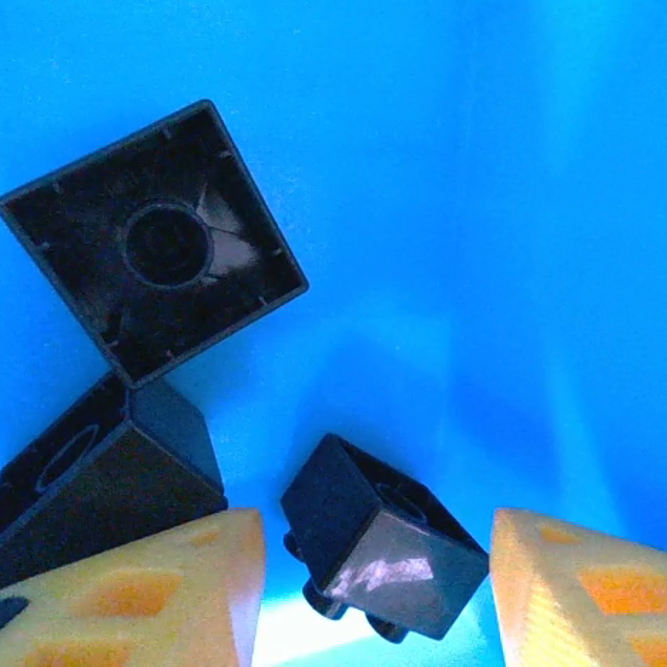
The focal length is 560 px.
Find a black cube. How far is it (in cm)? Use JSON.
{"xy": [385, 552], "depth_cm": 10.0}
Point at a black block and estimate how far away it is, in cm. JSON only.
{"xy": [121, 471], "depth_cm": 7.8}
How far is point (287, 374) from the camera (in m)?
0.116
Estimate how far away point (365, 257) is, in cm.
11.7
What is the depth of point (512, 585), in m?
0.080
